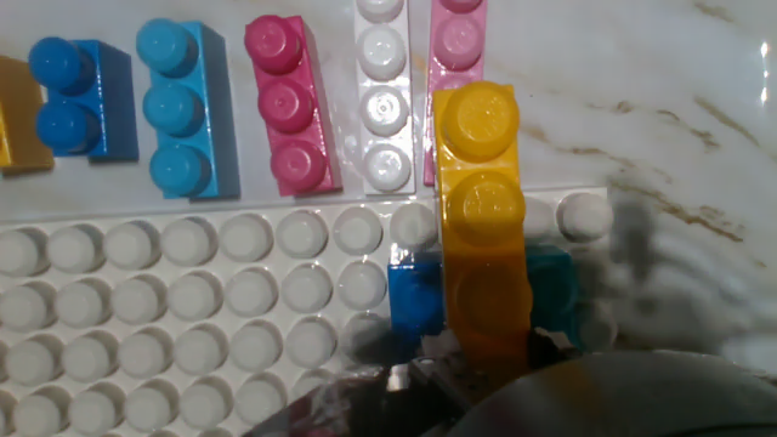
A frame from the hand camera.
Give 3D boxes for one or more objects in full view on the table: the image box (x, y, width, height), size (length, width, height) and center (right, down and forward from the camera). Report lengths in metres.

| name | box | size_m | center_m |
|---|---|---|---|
| light pink toy brick | [244, 16, 97, 181] | [0.091, 0.033, 0.056] | [-0.050, -0.059, 0.309] |

